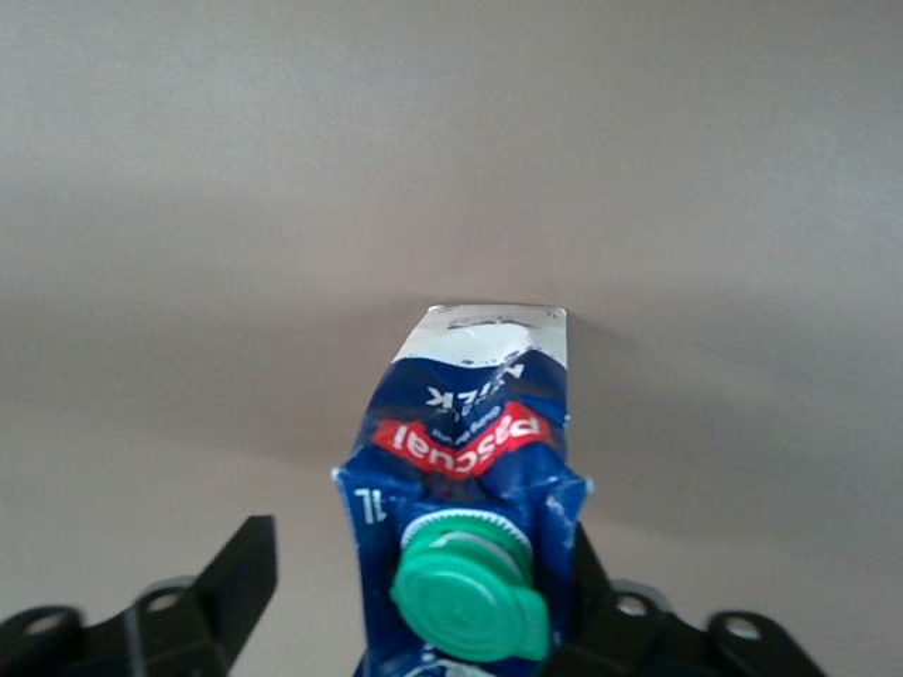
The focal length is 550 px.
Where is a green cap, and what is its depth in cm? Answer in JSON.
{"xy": [462, 593], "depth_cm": 11.5}
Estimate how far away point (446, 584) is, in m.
0.12
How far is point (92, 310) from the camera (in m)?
0.32
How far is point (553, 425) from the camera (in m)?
0.14
